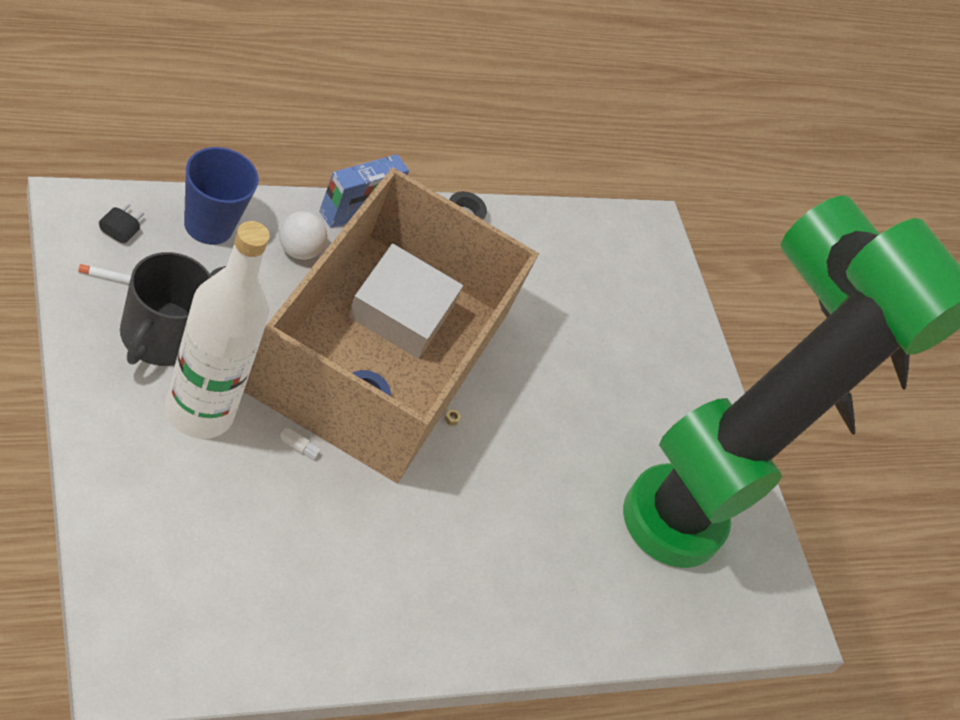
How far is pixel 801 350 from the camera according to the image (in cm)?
164.2

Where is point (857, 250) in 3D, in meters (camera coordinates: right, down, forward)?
(0.391, -0.113, 1.649)

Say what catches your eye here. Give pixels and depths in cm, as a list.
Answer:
- charger [120,224]: 181.9 cm
- box [355,188]: 190.0 cm

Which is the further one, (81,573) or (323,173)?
(323,173)

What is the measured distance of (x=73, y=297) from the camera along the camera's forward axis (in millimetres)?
1768

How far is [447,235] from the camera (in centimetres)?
189.3

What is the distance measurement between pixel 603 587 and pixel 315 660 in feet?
1.129

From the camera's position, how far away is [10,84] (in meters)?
3.171

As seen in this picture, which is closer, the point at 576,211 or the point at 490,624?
the point at 490,624

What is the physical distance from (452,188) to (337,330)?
1567 mm

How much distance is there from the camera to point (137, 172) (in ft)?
10.298

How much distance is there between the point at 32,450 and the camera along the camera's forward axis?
2.709 m

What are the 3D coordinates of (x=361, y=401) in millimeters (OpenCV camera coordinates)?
(-125, 44, 1685)

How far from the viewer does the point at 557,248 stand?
2.042 metres

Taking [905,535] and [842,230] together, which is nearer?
[842,230]

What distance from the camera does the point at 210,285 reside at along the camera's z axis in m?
1.563

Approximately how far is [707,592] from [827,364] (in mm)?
329

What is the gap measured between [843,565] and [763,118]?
48.21 inches
